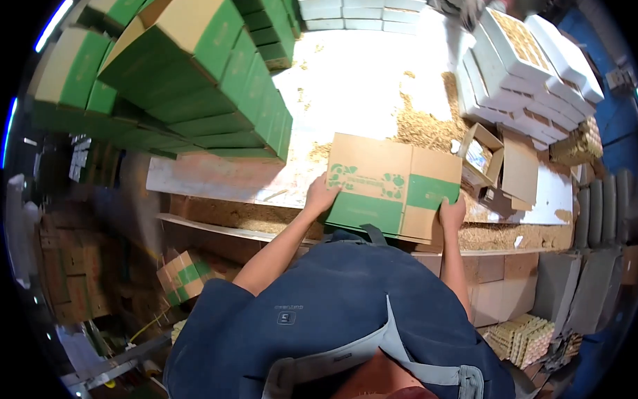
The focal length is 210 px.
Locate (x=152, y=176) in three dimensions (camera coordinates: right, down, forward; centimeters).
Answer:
(-85.5, -11.0, 84.3)

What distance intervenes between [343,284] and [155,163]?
1087mm

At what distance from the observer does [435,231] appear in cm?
57.2

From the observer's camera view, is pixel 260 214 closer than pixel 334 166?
No

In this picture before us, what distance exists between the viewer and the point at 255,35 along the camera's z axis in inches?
21.68

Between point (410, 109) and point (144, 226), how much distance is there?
239.0 cm

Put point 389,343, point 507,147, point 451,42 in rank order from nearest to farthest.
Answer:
point 389,343 → point 507,147 → point 451,42

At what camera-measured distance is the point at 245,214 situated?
0.924 m

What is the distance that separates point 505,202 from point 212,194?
115.2 cm

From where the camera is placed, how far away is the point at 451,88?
66.6cm

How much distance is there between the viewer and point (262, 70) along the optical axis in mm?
472

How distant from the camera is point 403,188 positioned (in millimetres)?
597

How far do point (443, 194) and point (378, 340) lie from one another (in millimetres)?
550

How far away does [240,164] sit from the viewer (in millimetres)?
789

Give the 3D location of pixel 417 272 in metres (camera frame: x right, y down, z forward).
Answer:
(0.137, 0.104, 0.266)

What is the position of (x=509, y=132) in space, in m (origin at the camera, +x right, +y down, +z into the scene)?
(0.733, -0.257, 0.547)

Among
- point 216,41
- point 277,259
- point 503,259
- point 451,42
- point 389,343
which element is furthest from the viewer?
point 503,259

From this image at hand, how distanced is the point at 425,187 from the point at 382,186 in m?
0.137

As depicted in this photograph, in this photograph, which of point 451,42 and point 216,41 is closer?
point 216,41

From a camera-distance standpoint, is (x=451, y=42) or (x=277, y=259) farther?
(x=451, y=42)

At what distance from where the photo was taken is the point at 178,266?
1060 millimetres

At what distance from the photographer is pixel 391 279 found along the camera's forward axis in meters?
0.249

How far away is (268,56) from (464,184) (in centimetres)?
92.0
